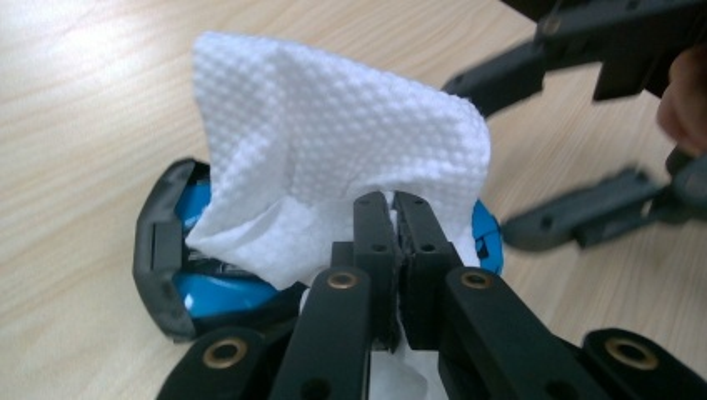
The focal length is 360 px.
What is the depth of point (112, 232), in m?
0.149
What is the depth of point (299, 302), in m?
0.117
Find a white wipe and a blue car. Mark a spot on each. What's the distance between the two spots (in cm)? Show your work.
White wipe: pixel (334, 159), depth ≈ 9.0 cm
Blue car: pixel (200, 284), depth ≈ 12.0 cm
Offset in the image plane ≈ 6.0 cm
Depth offset = 12.0 − 9.0 = 3.0 cm
Distance = √(offset in the image plane² + depth offset²) = √(6.0² + 3.0²) = 6.7 cm
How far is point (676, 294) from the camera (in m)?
0.196
